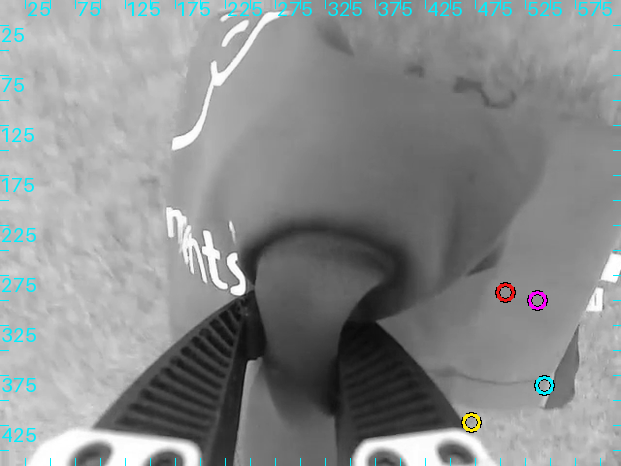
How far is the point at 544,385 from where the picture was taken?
The camera is 24.5 cm from the point at 544,385.

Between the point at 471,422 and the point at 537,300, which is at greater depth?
Looks like the point at 471,422.

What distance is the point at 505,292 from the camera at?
Roughly 23.1 cm from the viewpoint.

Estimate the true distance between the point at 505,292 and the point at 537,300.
Somewhere around 1.8 cm.

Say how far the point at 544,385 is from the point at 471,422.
About 6.2 cm, straight-line.

